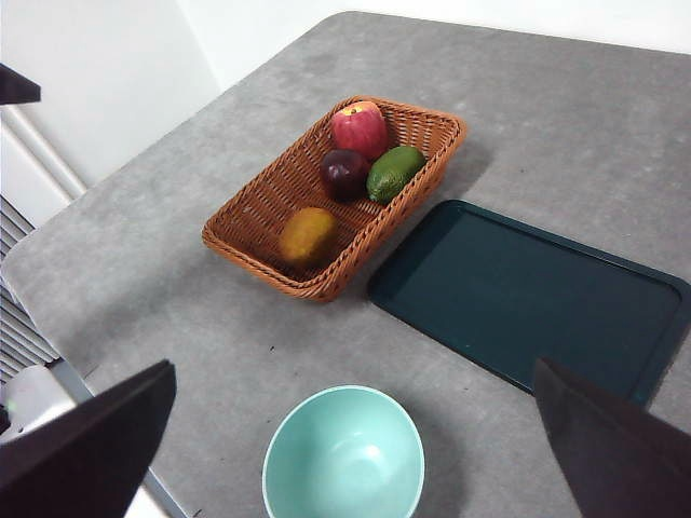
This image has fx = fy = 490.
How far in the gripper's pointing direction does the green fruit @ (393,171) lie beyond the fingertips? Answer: approx. 43.0 centimeters
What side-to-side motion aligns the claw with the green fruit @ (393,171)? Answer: right by 4.3 centimeters
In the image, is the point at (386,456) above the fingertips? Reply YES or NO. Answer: NO
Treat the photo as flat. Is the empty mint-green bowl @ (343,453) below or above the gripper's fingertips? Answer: below
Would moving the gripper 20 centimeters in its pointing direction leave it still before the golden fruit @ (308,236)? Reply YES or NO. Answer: YES
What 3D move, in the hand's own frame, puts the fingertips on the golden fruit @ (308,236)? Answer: left by 4.8 centimeters, down by 9.2 centimeters, forward by 37.9 centimeters
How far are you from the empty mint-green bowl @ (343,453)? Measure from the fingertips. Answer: approx. 31.2 centimeters
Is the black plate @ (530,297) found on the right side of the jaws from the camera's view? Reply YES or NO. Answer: YES
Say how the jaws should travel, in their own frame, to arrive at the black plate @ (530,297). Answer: right by 16.5 centimeters, down by 12.8 centimeters, forward by 30.9 centimeters
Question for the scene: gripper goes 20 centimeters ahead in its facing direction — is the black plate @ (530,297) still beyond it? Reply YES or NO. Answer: YES
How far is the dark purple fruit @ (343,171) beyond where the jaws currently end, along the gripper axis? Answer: approx. 44.6 centimeters
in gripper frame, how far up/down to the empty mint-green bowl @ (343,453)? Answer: down by 22.7 centimeters
